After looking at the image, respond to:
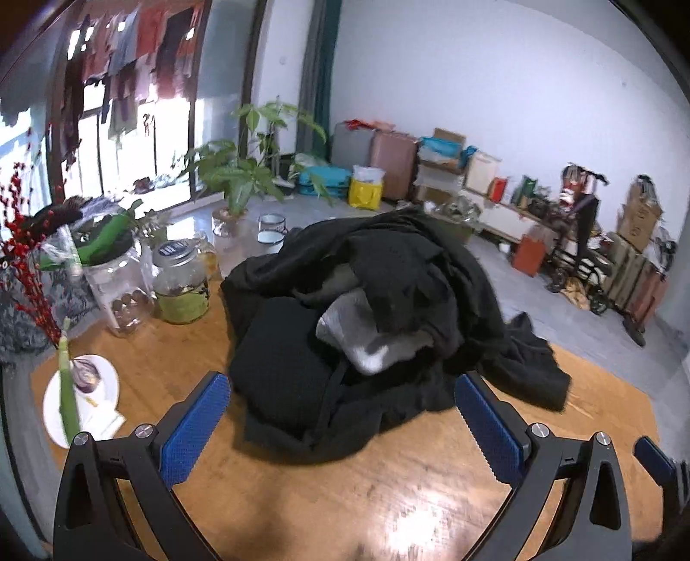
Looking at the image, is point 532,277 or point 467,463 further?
point 532,277

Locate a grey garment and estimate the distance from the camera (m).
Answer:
(367, 341), 0.257 m

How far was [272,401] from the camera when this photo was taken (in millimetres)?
220

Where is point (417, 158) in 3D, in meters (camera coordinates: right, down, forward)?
(0.677, -1.222, 2.091)

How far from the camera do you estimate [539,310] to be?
4.369 feet

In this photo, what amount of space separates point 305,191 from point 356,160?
641mm

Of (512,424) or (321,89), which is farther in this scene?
(321,89)

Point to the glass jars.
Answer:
[181,281]

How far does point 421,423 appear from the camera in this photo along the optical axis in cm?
29.2

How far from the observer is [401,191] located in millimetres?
2312

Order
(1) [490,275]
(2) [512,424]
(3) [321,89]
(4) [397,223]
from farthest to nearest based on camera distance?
(3) [321,89]
(1) [490,275]
(4) [397,223]
(2) [512,424]

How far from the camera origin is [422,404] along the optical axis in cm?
28.7

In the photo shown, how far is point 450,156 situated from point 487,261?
2.986 ft

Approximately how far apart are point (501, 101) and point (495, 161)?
723mm

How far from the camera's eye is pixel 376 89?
2.17 meters

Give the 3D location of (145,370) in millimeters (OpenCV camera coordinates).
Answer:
(-281, 110, 285)

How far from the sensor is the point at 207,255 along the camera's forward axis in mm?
431

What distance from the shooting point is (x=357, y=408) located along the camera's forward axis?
0.848 feet

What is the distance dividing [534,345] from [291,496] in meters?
0.47
